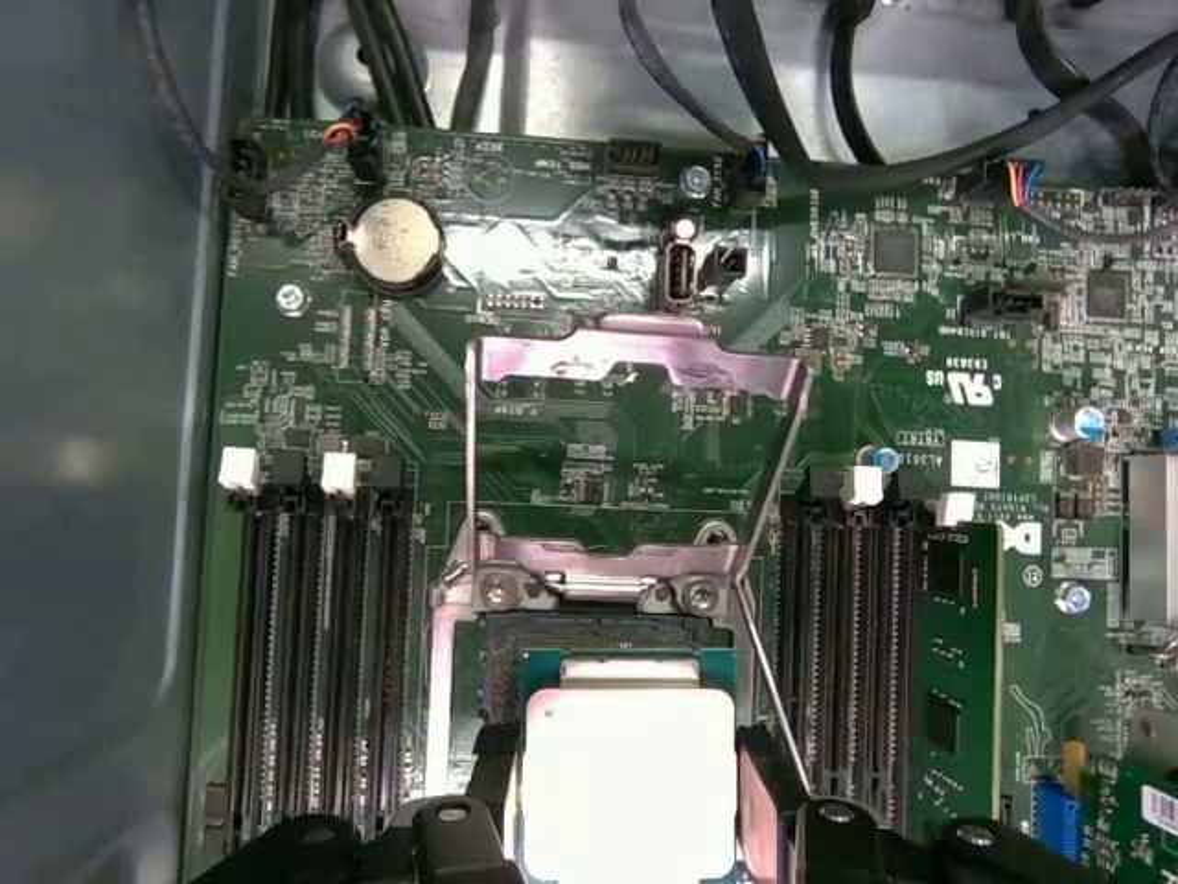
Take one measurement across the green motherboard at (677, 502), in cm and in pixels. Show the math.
Physical size ~ 22.3 cm
Edges: (210, 502), (1121, 502)
Size in the image = 1121 - 210 = 911 px
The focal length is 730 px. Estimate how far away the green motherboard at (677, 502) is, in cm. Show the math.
Depth = focal length * physical size / size in the image = 730 * 22.3 / 911 = 17.9 cm
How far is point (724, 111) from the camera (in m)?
0.195
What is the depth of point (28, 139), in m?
0.105
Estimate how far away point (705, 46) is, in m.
0.196
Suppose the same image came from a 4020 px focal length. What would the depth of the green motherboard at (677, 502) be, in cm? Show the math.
Depth = focal length * physical size / size in the image = 4020 * 22.3 / 911 = 98.4 cm
